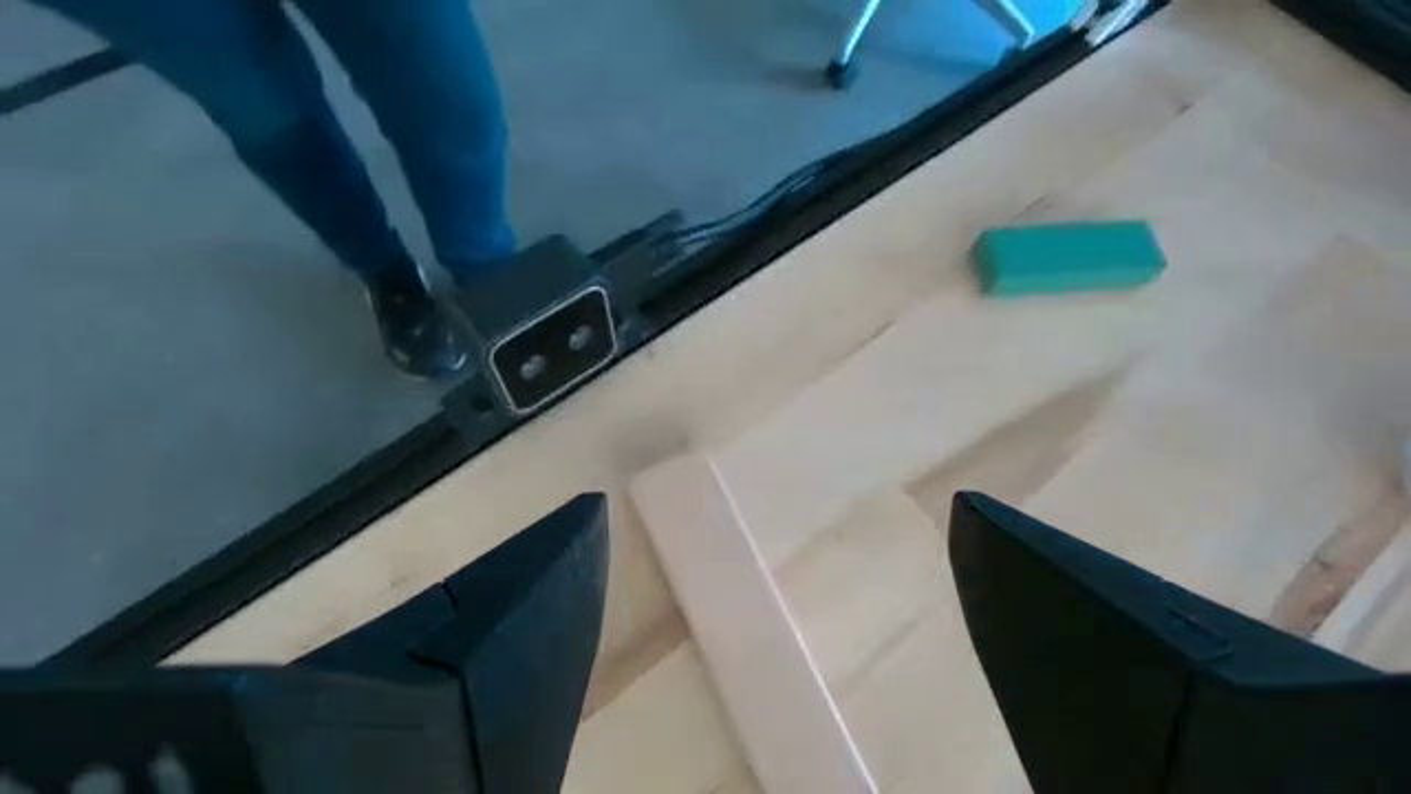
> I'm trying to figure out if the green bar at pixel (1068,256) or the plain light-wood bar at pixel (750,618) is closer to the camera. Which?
the plain light-wood bar
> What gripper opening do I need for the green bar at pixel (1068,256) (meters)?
0.028m
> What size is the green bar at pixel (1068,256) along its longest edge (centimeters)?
7.7cm
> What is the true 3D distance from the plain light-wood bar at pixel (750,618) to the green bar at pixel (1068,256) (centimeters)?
19.3cm
